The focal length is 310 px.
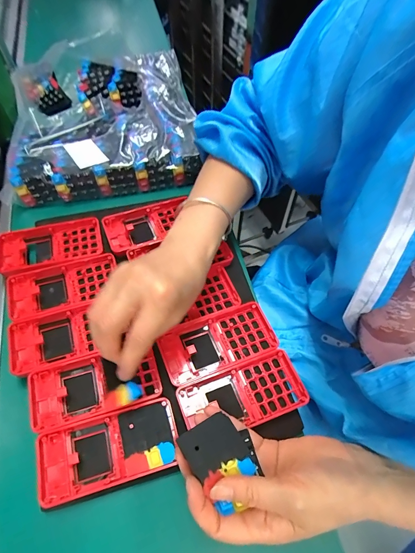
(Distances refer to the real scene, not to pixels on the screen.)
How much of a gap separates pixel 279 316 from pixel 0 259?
36.2 centimetres

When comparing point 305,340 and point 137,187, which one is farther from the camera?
point 137,187

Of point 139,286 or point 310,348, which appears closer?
point 139,286

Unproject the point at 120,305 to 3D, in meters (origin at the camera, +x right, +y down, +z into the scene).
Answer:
(-0.069, 0.026, 0.242)

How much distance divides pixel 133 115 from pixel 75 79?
0.757 ft

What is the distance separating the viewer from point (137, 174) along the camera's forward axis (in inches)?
18.23

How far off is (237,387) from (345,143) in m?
0.249

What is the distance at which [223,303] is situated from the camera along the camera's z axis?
0.361 m

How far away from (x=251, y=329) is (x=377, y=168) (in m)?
0.190

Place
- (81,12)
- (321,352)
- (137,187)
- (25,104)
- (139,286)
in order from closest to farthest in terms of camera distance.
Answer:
(139,286) < (321,352) < (137,187) < (25,104) < (81,12)

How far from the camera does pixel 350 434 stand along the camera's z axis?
0.867 feet

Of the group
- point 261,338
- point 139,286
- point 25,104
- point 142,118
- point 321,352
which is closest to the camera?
point 139,286

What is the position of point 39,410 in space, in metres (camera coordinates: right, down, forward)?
(-0.164, 0.132, 0.285)

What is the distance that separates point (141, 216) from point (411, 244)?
33.0 cm

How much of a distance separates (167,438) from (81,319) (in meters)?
0.163

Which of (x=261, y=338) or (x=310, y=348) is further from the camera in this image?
(x=310, y=348)

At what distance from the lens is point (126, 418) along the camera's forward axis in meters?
0.284

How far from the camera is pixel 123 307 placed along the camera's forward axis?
9.52 inches

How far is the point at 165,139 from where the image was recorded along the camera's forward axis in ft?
1.561

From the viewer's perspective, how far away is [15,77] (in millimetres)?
608

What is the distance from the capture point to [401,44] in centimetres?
23.3

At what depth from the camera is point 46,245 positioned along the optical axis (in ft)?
1.365

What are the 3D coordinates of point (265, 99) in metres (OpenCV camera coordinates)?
(0.059, -0.176, 0.339)
